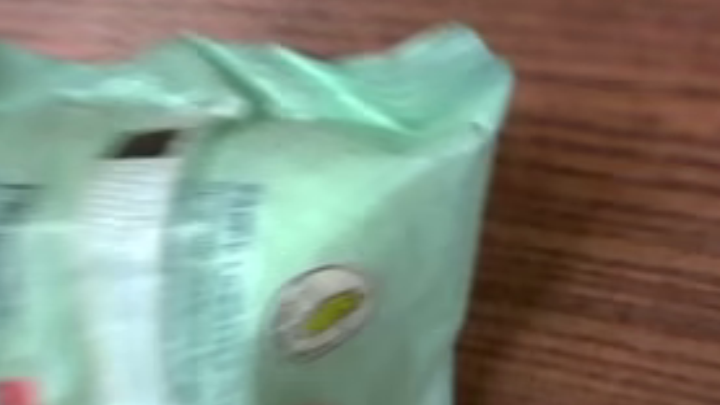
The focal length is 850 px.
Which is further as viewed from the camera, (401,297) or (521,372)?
(521,372)

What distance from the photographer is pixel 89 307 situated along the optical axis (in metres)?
0.095

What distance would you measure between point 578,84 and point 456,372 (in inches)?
1.65

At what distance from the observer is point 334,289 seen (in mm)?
89

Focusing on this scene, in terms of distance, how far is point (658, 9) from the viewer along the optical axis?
112mm

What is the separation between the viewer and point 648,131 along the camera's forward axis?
0.369 feet

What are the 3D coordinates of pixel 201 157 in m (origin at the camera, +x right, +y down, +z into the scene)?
(-0.017, -0.005, 0.092)

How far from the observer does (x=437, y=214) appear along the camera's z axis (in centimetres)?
9.6

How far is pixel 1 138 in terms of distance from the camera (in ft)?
0.348

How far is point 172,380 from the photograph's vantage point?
92 mm

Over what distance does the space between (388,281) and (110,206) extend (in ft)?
0.105

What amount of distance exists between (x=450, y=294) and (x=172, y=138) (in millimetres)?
38

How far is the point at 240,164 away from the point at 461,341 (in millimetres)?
46

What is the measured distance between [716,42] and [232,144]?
61 millimetres

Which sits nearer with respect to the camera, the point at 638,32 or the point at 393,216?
the point at 393,216

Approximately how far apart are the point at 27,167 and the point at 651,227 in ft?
0.259

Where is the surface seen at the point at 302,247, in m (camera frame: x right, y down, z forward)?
(-0.006, 0.005, 0.087)

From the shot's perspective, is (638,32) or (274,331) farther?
(638,32)

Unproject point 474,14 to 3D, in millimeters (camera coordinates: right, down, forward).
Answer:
(15, -25, 117)

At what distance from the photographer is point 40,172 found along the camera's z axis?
0.325 feet

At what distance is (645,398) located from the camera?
4.48 inches
